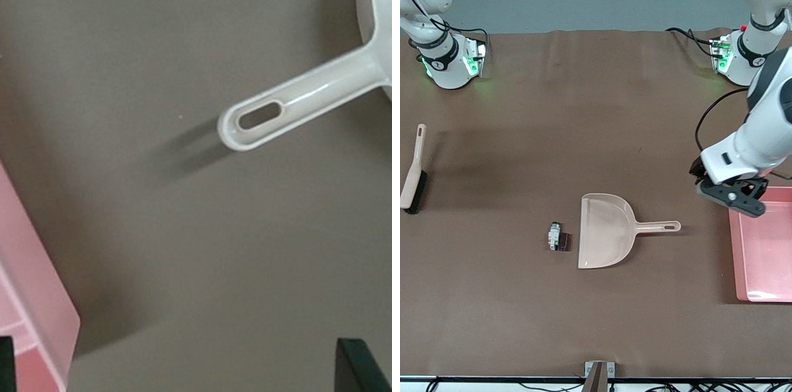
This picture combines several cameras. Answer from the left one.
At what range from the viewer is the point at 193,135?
0.434 m

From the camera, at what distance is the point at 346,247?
1.492 ft

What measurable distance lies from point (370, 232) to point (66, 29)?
0.294 metres

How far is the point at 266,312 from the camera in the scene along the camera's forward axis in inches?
18.34

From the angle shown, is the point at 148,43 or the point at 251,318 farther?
the point at 251,318

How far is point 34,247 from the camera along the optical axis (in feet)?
1.404

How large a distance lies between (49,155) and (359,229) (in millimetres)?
260

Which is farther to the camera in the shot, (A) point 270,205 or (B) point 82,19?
(A) point 270,205

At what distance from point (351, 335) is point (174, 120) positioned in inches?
9.36

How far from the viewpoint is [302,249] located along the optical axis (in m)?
0.455

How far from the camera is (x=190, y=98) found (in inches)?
16.82

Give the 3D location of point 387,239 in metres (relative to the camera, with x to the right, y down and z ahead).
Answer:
(0.160, 0.036, 0.453)

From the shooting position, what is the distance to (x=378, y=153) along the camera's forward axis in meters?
0.438

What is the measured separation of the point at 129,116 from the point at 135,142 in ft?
0.071

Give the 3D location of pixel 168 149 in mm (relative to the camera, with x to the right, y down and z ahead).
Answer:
(-22, -37, 436)

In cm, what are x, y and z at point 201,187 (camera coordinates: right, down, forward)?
(0.5, -0.7, 44.3)

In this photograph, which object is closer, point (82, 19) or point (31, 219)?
point (82, 19)

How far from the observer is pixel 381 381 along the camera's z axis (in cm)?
12.7

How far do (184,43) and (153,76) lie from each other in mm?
36

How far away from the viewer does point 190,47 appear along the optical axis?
419 millimetres

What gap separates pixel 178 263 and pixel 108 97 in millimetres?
147
